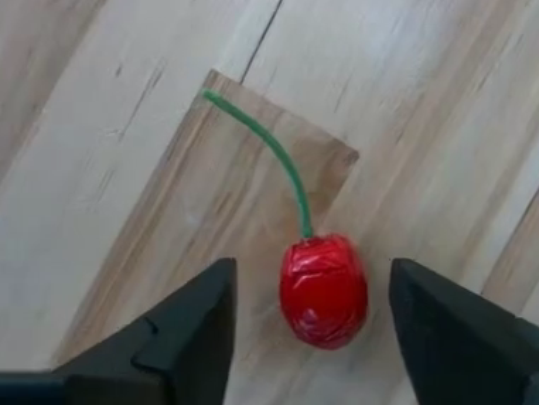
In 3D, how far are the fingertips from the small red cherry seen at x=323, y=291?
0.003 metres
